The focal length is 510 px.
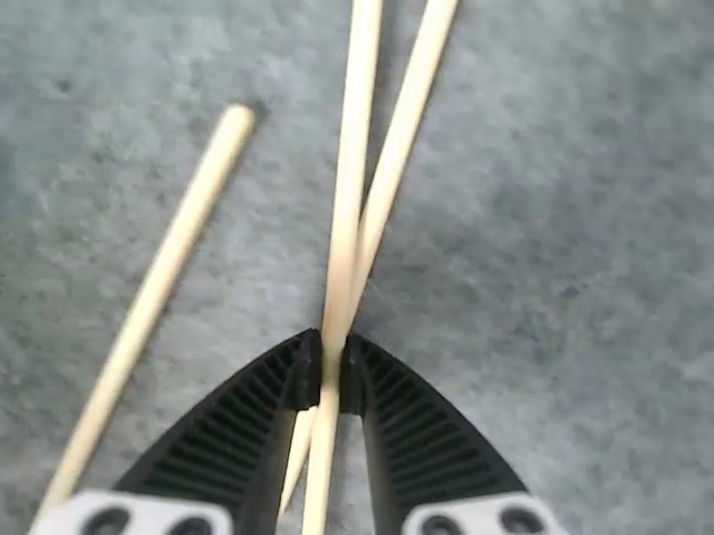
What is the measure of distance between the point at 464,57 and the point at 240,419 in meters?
0.087

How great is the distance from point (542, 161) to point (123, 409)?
13.1cm

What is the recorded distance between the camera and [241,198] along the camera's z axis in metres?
0.125

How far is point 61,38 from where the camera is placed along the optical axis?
121 mm

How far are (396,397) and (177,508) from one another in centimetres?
4.7

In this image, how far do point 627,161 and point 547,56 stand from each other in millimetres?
29

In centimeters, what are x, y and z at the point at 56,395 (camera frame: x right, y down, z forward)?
(-8.7, 3.9, 15.0)

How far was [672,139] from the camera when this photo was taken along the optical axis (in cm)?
10.8

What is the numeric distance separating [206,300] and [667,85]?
11.7cm

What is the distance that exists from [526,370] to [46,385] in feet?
0.445

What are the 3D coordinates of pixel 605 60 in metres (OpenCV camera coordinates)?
(0.052, -0.041, 0.104)

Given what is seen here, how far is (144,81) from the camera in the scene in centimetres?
12.0

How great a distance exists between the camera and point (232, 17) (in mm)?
113

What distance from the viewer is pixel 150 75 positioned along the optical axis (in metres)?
0.119

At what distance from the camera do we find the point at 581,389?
127 millimetres

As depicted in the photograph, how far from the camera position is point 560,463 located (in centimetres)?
13.3

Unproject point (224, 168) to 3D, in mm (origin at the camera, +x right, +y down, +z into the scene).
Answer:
(-30, -22, 122)

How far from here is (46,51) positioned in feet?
0.399
